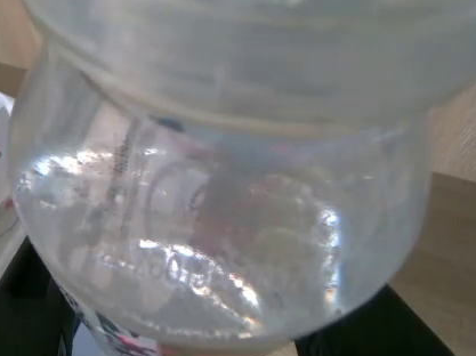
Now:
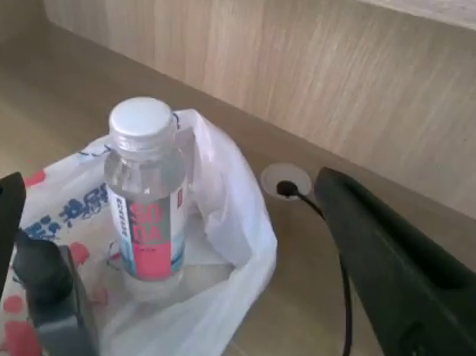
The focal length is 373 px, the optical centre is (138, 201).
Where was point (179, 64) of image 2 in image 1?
[15, 53]
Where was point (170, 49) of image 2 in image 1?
[3, 42]
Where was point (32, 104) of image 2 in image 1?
out of view
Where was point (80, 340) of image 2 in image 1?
out of view
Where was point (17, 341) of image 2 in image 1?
out of view
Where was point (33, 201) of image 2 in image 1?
out of view
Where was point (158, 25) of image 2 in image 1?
out of view
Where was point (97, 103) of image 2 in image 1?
out of view
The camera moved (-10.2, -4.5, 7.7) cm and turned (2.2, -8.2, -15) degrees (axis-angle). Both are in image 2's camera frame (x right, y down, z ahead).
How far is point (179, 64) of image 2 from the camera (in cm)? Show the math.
Match in image 1: (15, 53)
Lens distortion: small
Without the rotation = (15, 53) rotated by (-2.2, 8.2, 15) degrees = (111, 54)
Shift in x = 111 - 179 = -68 px
Pixels from centre = 111 - 138 = -27 px
Depth = (focal length * move right - pixels from centre * move ahead) / shift = (373 * (-10.2) - (-27) * 7.7) / (-68) = (-3804.6 - (-207.9)) / (-68) = -3596.7 / (-68) = 52.9 cm
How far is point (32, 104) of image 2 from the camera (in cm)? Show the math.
Match in image 1: out of view, so can't triangulate
Estimated depth ≈ 57.4 cm
